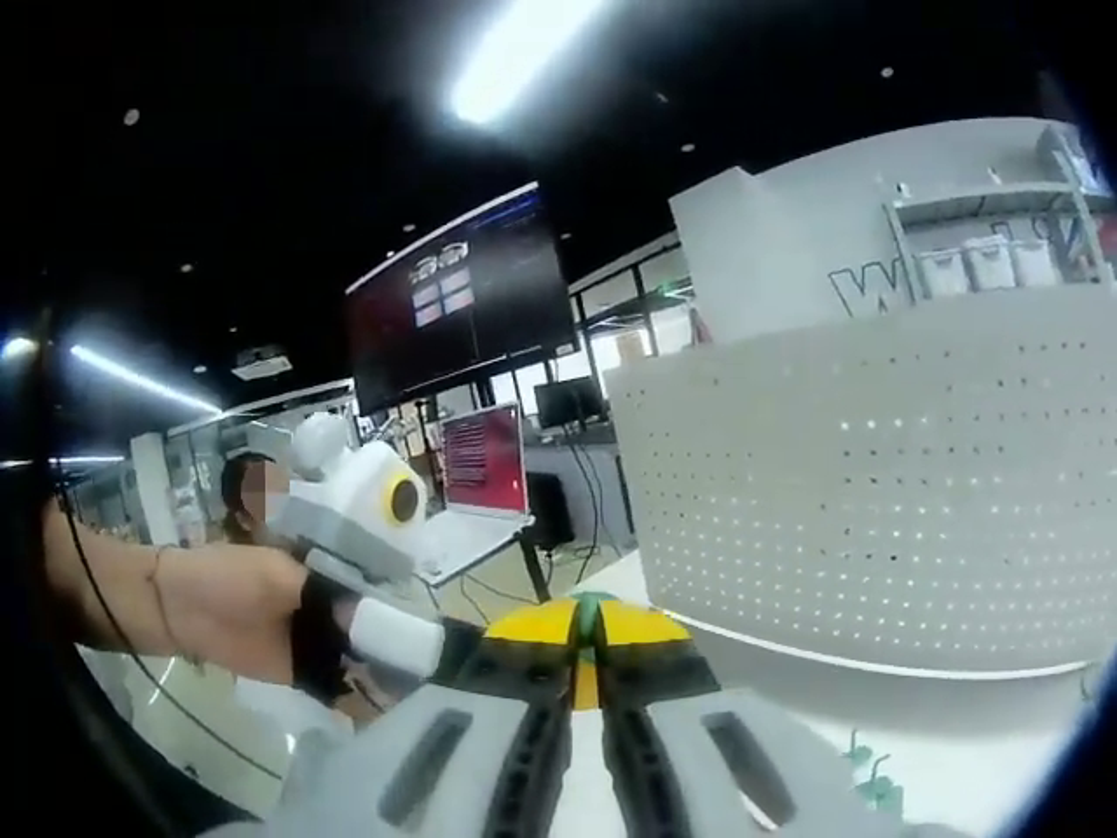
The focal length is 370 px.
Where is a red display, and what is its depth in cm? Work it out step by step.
Location: (482, 453)
Edges: (481, 412), (486, 507)
Apparent span = sqrt((486 - 481)^2 + (507 - 412)^2) = 95 px
Physical span: about 22.1 cm
Depth = focal length * physical span / apparent span = 370 * 22.1 / 95 = 86.1 cm
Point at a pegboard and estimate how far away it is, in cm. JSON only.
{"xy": [878, 489], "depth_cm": 24.3}
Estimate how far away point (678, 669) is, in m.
0.064
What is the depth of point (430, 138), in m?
1.521
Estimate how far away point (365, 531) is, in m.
0.141
